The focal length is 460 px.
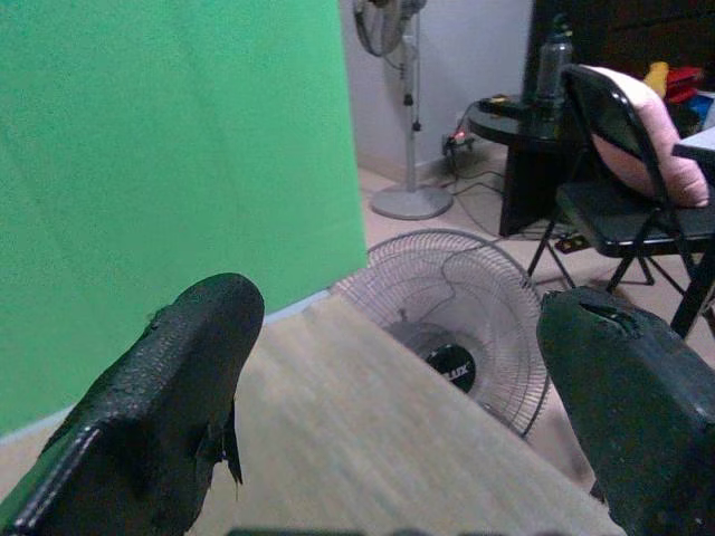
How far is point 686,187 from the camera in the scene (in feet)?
2.915

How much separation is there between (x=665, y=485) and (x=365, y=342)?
0.251 meters

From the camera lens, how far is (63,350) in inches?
10.12

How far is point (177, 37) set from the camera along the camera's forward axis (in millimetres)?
228

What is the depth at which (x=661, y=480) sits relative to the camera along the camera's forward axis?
6.5 centimetres

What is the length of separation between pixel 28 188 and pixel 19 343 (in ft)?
0.286

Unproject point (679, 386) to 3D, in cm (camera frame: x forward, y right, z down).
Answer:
(6.4, 4.5, 1.7)

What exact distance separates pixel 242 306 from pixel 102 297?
205 mm

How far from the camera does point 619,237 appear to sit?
0.920 m

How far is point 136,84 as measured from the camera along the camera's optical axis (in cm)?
22.7

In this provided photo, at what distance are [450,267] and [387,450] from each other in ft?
1.859

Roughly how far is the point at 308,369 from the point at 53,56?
0.216 meters

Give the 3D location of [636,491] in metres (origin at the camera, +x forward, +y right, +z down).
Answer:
(0.071, 0.043, 0.035)

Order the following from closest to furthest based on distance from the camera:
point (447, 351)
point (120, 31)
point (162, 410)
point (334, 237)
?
point (162, 410) → point (120, 31) → point (334, 237) → point (447, 351)

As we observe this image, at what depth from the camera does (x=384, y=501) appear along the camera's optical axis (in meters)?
0.220

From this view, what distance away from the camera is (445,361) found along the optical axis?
0.741 meters

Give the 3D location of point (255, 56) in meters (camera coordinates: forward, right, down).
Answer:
(0.253, -0.060, -0.120)

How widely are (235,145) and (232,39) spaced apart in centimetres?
5.7

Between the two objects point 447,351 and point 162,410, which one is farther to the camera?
point 447,351

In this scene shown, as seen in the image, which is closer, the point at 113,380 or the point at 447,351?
the point at 113,380

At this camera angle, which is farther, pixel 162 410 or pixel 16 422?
pixel 16 422

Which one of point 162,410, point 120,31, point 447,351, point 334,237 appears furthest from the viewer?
point 447,351

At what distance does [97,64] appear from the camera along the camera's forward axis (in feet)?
0.704
